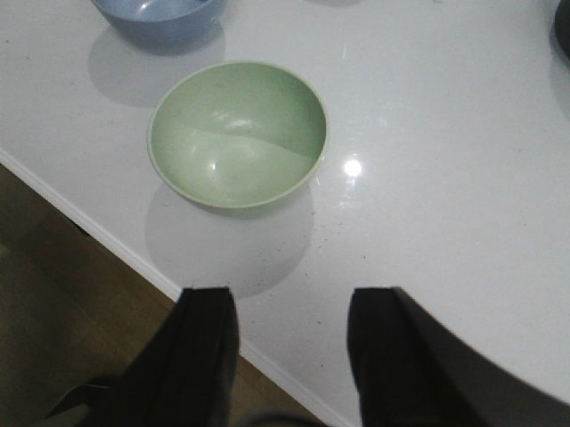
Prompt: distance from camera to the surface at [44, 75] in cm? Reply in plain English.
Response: Close to 43.1 cm.

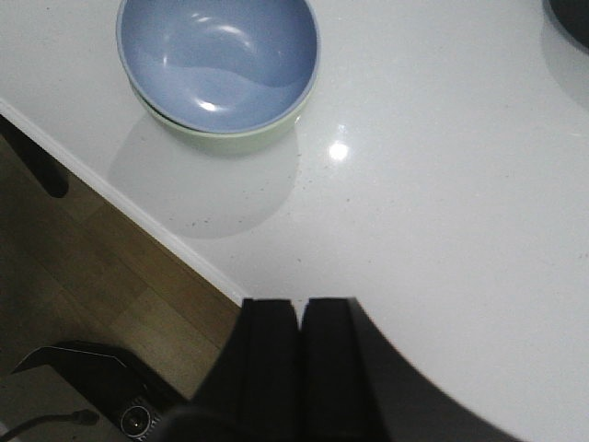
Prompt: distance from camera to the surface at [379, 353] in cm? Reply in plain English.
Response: Close to 9.0 cm.

